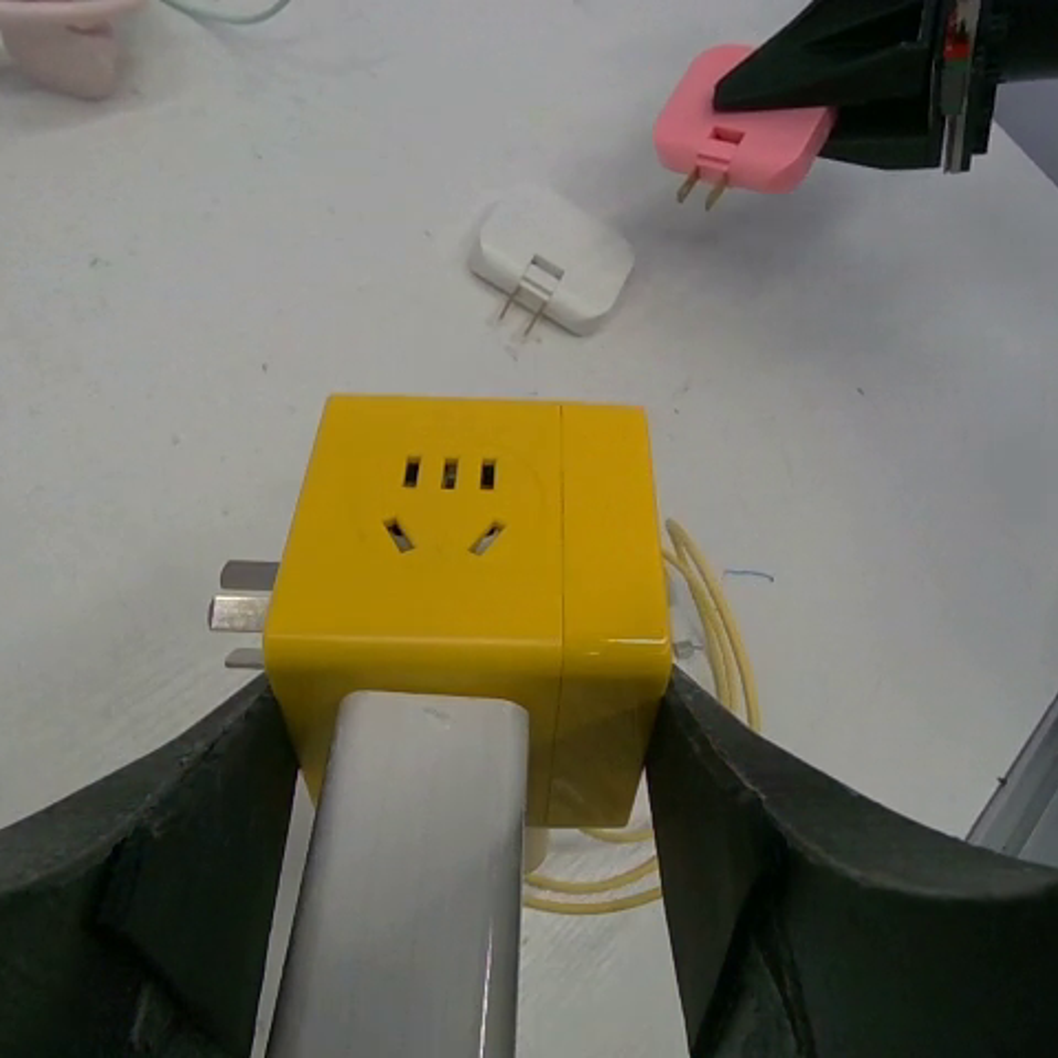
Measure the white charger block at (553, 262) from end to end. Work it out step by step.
Actual size ≈ 6.4 cm
Edge pixels: (486, 222), (616, 300)
Apparent size = √((616 - 486)² + (300 - 222)²) = 152 px
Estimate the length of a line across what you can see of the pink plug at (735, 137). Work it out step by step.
Actual size ≈ 6.6 cm
Edge pixels: (670, 96), (800, 179)
Apparent size = √((800 - 670)² + (179 - 96)²) = 154 px
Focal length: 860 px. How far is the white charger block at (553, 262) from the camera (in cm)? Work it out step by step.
Depth = focal length · actual size / apparent size = 860 · 6.4 / 152 = 36.2 cm
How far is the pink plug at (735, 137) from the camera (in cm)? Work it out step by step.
Depth = focal length · actual size / apparent size = 860 · 6.6 / 154 = 36.9 cm
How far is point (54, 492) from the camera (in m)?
0.270
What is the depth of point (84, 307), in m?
0.299
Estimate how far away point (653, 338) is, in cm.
39.0
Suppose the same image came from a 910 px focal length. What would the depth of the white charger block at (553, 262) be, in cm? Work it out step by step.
Depth = focal length · actual size / apparent size = 910 · 6.4 / 152 = 38.3 cm
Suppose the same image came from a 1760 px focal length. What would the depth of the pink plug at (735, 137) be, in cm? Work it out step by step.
Depth = focal length · actual size / apparent size = 1760 · 6.6 / 154 = 75.4 cm
